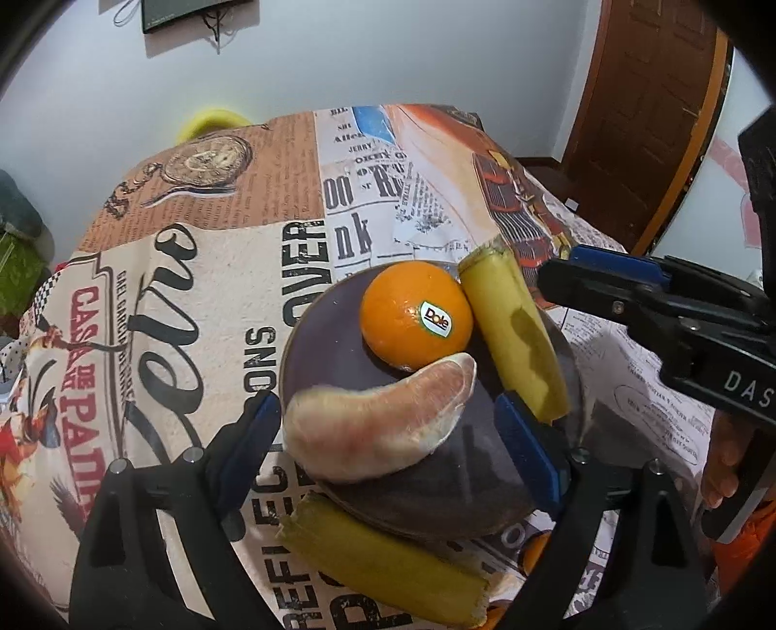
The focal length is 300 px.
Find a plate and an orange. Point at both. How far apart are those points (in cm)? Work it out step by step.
Plate: at (464, 491), depth ~ 13.6 cm
Orange: at (416, 318), depth ~ 15.1 cm
Offset across the image ~ 9.7 cm
Depth offset = 15.1 - 13.6 = 1.5 cm
Straight-line distance = sqrt(offset across the image**2 + depth offset**2) = sqrt(9.7**2 + 1.5**2) = 9.8 cm
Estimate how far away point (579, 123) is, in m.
1.40
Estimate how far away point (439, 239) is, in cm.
26.6
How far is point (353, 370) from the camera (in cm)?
18.0
